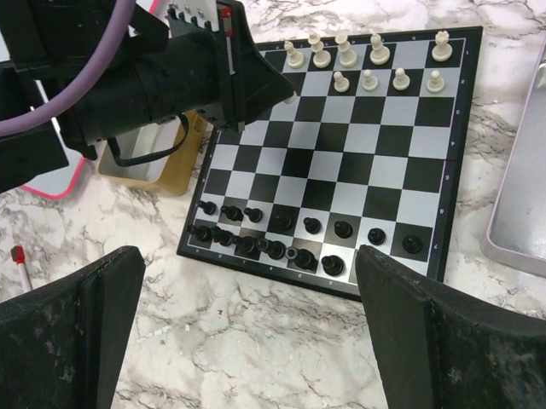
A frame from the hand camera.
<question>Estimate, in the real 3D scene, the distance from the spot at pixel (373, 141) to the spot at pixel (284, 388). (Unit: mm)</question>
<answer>around 257 mm</answer>
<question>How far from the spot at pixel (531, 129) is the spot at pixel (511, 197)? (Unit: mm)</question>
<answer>around 65 mm</answer>
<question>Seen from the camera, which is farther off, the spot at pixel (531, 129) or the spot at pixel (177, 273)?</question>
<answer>the spot at pixel (177, 273)</answer>
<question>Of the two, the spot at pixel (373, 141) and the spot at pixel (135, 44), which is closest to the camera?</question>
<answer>the spot at pixel (135, 44)</answer>
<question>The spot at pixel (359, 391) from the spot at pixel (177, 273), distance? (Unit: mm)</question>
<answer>around 240 mm</answer>
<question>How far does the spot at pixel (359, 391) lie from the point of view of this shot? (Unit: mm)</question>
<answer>around 331 mm</answer>
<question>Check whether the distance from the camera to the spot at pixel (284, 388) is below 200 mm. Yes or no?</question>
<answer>no</answer>
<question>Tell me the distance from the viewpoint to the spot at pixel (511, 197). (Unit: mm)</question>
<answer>around 324 mm</answer>
